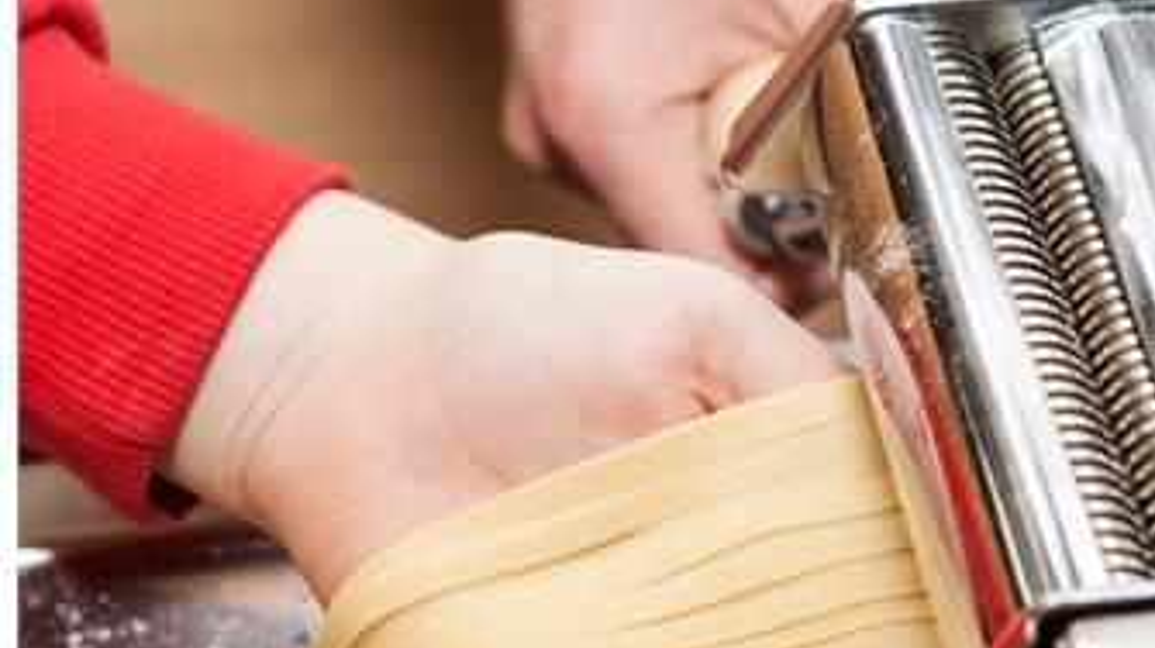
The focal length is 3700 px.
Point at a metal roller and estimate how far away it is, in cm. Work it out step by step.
Pixel: (1039, 305)
Edges: (942, 29), (1136, 573)
Apparent span = √((1136 − 942)² + (573 − 29)²) = 578 px
True span ≈ 11.5 cm
Distance = focal length × true span ÷ apparent span = 3700 × 11.5 ÷ 578 = 73.6 cm
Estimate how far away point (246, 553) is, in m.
0.92
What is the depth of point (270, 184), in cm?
90.3
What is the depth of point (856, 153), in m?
0.76
